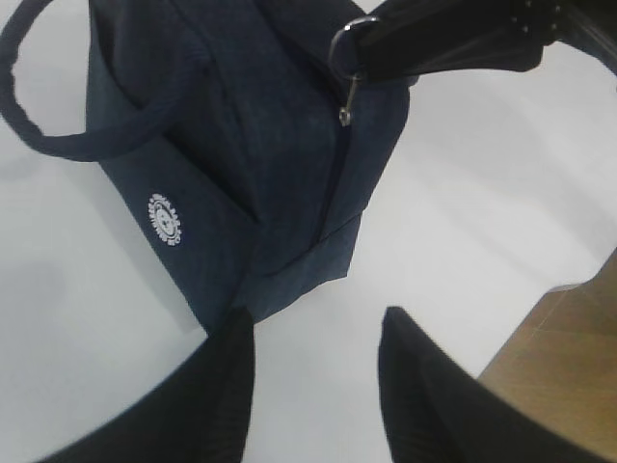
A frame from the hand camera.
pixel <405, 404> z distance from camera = 9 centimeters
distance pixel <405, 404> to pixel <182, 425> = 4 centimeters
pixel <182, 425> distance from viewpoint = 7 centimeters
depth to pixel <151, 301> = 35 centimeters
